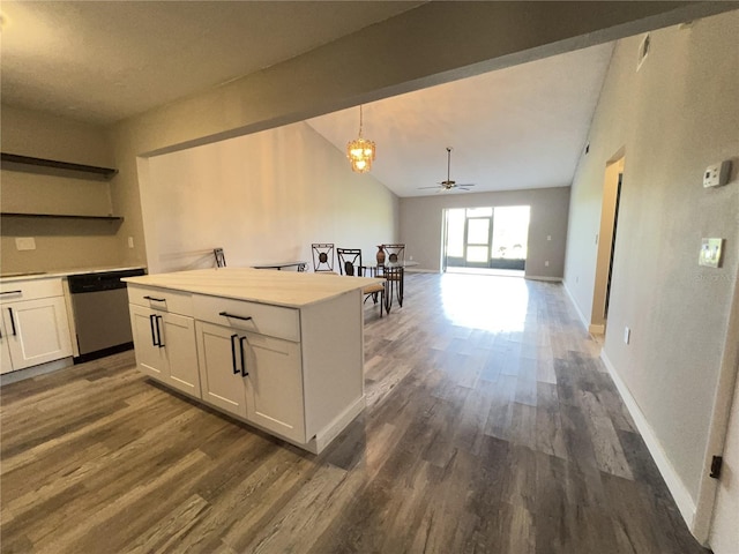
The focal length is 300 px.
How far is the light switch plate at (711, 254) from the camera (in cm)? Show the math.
Endpoints: (713, 237), (708, 267)
Real size ~ 12.7 cm
Size in pixels = sqrt((713 - 708)**2 + (267 - 237)**2) = 30 px
Distance from the camera = focal length * real size / size in pixels = 300 * 12.7 / 30 = 127.0 cm
